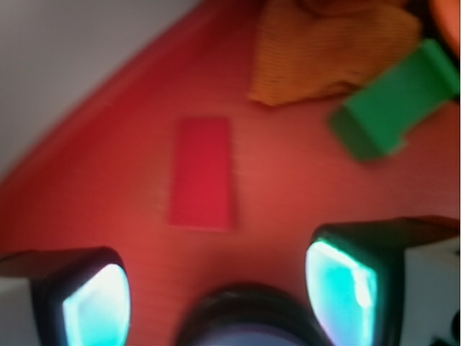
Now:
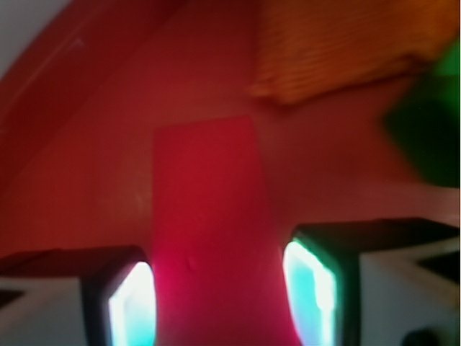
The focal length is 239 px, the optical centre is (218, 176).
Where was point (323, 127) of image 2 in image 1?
[293, 123]
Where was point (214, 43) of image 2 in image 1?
[231, 67]
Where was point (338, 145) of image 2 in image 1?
[301, 135]
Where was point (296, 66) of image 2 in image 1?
[278, 85]
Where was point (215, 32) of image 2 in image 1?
[233, 60]
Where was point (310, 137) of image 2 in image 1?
[284, 128]
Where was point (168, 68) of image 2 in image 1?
[202, 80]
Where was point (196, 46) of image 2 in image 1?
[220, 68]
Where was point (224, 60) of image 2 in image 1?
[236, 77]
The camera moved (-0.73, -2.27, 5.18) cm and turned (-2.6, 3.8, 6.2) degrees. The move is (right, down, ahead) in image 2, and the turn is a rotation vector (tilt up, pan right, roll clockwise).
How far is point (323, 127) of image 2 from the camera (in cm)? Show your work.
Match in image 1: (293, 123)
Lens distortion: small
Corrected for the turn = (293, 123) rotated by (2.6, -3.8, -6.2) degrees = (270, 106)
Disparity in x = 270 - 323 = -53 px
Pixels from centre = 270 - 218 = 52 px
Depth = (focal length * move right - pixels from centre * move ahead) / disparity = (239 * (-0.73) - 52 * 5.18) / (-53) = (-174.47 - 269.36) / (-53) = -443.83 / (-53) = 8.4 cm
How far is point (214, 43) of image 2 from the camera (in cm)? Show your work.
Match in image 1: (231, 67)
Lens distortion: small
Corrected for the turn = (231, 67) rotated by (2.6, -3.8, -6.2) degrees = (203, 54)
Disparity in x = 203 - 214 = -11 px
Pixels from centre = 203 - 218 = -15 px
Depth = (focal length * move right - pixels from centre * move ahead) / disparity = (239 * (-0.73) - (-15) * 5.18) / (-11) = (-174.47 - (-77.7)) / (-11) = -96.77 / (-11) = 8.8 cm
